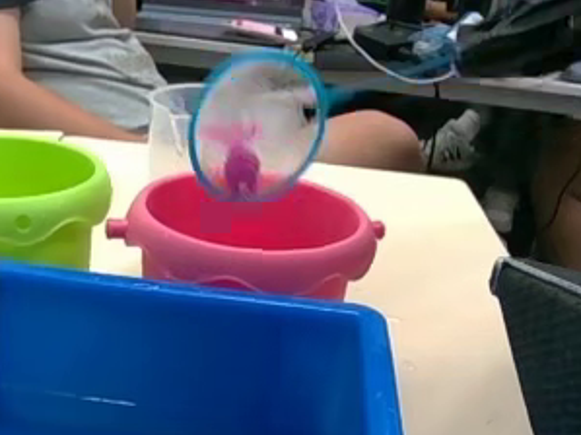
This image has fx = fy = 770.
In camera coordinates, the point at column 37, row 86 has a depth of 976 millimeters.
The image puts the point at column 214, row 276 at a depth of 331 millimeters.
From the point at column 37, row 86 to the point at column 121, row 387 it is 748 millimeters.
Compared with the point at column 121, row 387, the point at column 6, row 26 is farther from the lens by 634 millimeters.
The distance from the camera to the point at column 344, row 284 exceeds that to the point at column 521, row 348 by 242 millimeters.
In the real scene, the point at column 521, row 348 and the point at column 6, row 26 are separated by 973 millimeters, point to point.
Measured from the camera, the point at column 576, row 290 is 83 millimeters away.
